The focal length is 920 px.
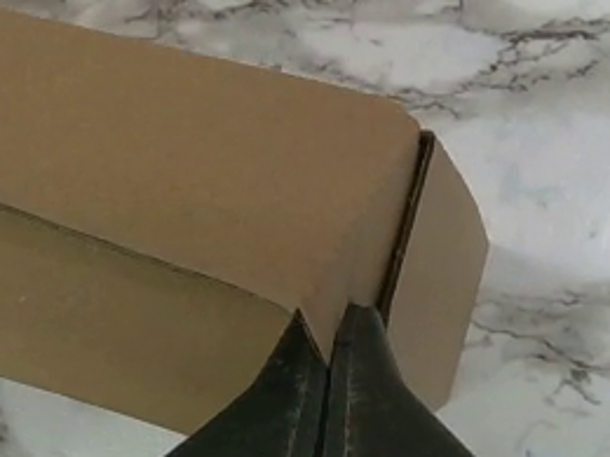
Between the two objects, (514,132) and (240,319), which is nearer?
(240,319)

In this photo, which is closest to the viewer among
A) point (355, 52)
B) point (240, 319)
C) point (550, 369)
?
point (240, 319)

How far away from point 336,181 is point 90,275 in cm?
5.0

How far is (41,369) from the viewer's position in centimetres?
18.3

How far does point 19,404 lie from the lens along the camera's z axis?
1.212 feet

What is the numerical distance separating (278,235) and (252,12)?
0.220 m

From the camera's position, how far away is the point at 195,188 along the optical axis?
0.545ft

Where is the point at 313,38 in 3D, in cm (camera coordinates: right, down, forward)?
(0.4, -7.3, 35.3)

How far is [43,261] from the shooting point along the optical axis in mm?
179

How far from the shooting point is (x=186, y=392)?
181mm

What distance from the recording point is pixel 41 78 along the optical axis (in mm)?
186

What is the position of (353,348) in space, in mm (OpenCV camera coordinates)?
(7, 16, 124)

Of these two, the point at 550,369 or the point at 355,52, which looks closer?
the point at 550,369

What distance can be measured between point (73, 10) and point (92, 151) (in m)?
0.227

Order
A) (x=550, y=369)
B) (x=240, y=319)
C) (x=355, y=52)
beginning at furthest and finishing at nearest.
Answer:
(x=355, y=52), (x=550, y=369), (x=240, y=319)

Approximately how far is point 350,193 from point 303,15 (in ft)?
0.669

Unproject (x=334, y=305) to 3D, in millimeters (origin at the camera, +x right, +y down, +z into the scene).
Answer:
(5, 13, 155)

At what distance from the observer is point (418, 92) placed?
34.0 centimetres

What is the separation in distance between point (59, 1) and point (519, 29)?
7.33 inches

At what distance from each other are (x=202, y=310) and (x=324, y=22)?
0.661 ft

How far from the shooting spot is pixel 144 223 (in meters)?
0.161

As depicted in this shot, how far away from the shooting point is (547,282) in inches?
12.67
